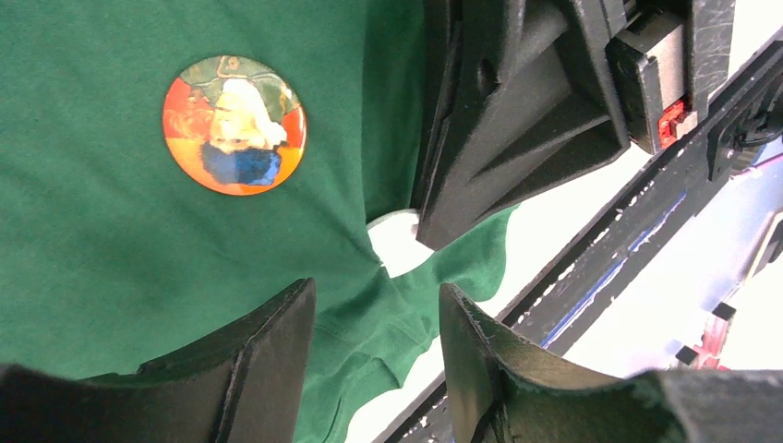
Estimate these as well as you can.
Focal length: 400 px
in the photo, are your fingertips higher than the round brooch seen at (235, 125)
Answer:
No.
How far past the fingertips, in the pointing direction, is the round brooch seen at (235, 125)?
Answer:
3 centimeters forward.
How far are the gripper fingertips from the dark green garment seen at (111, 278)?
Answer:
9 centimeters, roughly.
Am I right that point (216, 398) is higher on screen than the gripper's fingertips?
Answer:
No.
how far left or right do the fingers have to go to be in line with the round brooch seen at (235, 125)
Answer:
5 centimeters left to line up with the round brooch seen at (235, 125).
